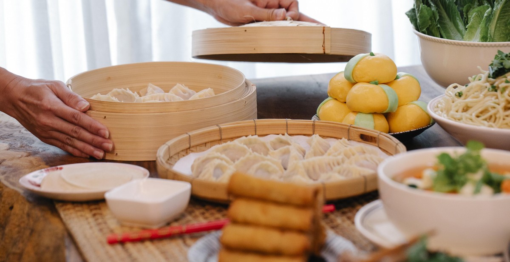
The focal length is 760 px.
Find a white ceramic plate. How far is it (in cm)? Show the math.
Position in the image: (77, 169)
Endpoints: (21, 185), (148, 172)
Size in pixels = sqrt((148 - 21)^2 + (185 - 172)^2) = 128 px
Physical size ≈ 16.3 cm
Depth = focal length * physical size / size in pixels = 760 * 16.3 / 128 = 96.8 cm
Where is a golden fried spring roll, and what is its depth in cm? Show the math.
Position in the image: (271, 190)
Endpoints: (228, 183), (316, 196)
Size in pixels = sqrt((316 - 228)^2 + (196 - 183)^2) = 89 px
Physical size ≈ 8.7 cm
Depth = focal length * physical size / size in pixels = 760 * 8.7 / 89 = 74.3 cm
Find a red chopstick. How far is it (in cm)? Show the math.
Position in the image: (176, 230)
Endpoints: (107, 239), (334, 207)
Size in pixels = sqrt((334 - 107)^2 + (239 - 207)^2) = 229 px
Physical size ≈ 25.2 cm
Depth = focal length * physical size / size in pixels = 760 * 25.2 / 229 = 83.6 cm
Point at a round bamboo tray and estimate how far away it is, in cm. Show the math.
Position in the image: (266, 129)
Endpoints: (158, 154), (405, 149)
Size in pixels = sqrt((405 - 158)^2 + (154 - 149)^2) = 247 px
Physical size ≈ 34.2 cm
Depth = focal length * physical size / size in pixels = 760 * 34.2 / 247 = 105.2 cm
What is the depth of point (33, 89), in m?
1.119
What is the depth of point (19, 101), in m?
1.134
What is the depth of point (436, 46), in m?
1.230
